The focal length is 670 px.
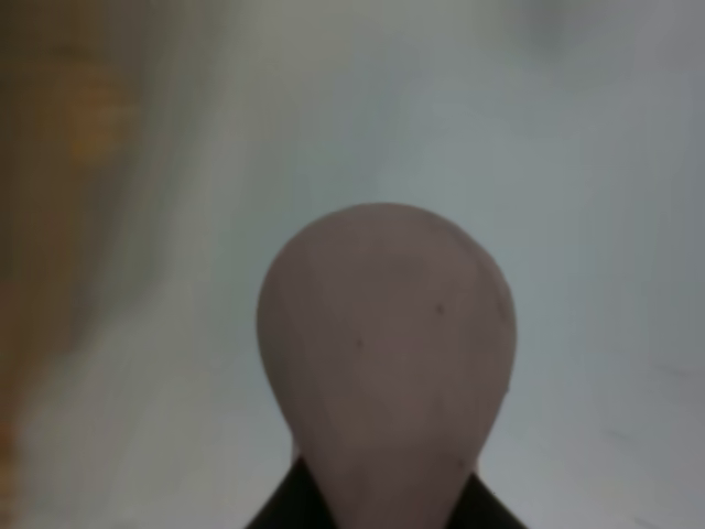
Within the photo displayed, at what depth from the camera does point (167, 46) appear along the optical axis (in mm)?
363

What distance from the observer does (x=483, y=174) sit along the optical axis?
334 mm

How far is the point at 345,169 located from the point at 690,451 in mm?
209

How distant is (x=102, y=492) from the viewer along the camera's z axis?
36.6 cm

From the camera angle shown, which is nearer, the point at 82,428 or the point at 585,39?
the point at 585,39

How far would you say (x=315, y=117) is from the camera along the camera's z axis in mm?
361

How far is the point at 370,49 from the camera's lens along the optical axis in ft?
1.172

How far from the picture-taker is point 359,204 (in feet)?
1.149

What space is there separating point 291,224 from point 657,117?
186 millimetres

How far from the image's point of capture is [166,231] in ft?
1.211

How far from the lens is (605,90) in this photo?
0.324m

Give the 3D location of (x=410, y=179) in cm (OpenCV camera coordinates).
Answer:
(2.8, -4.4, 34.4)

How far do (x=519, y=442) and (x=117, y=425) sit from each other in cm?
21.3

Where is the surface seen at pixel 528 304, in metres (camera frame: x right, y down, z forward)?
(0.083, 0.019, 0.321)

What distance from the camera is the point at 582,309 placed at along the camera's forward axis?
0.315 meters

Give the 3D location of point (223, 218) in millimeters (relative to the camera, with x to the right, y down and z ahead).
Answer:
(-72, -26, 369)

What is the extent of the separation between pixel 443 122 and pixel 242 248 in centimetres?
12.5

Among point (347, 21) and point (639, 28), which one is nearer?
point (639, 28)

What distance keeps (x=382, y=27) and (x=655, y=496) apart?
0.262 meters

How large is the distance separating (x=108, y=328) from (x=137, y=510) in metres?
0.098

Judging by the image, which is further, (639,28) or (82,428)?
(82,428)
